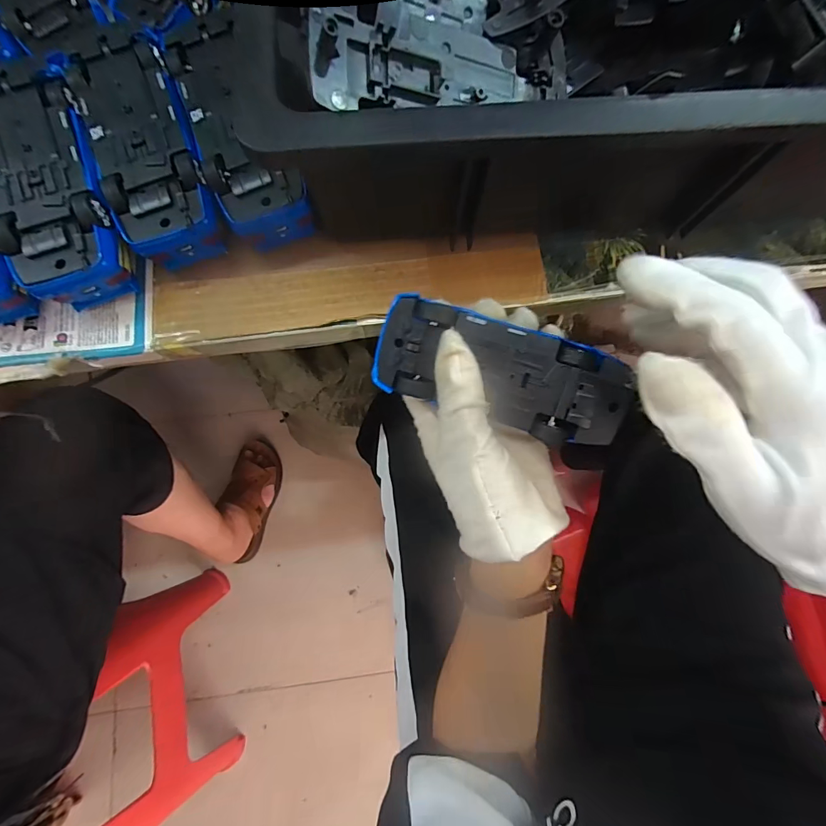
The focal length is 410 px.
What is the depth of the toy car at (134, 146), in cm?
23.5
